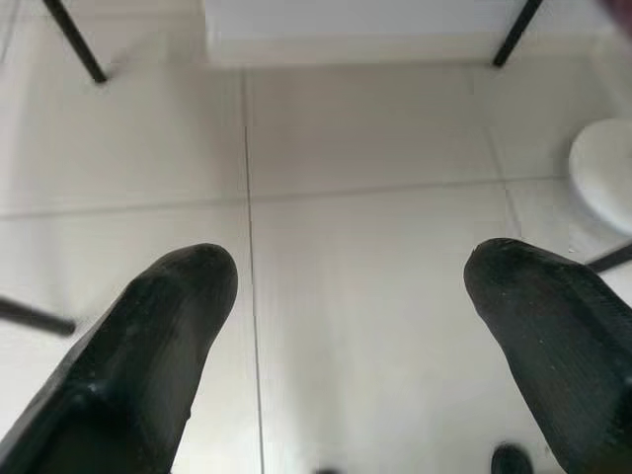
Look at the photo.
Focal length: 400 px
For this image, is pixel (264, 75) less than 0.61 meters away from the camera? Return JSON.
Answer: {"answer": false}
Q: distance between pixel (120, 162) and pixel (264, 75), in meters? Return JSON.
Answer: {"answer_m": 0.363}
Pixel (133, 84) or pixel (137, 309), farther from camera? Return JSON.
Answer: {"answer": "pixel (133, 84)"}
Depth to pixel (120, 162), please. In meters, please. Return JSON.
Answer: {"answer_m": 0.823}
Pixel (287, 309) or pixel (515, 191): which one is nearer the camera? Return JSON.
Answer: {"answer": "pixel (287, 309)"}
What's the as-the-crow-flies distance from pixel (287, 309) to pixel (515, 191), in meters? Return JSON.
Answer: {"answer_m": 0.550}
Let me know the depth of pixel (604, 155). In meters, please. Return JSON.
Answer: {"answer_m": 0.815}
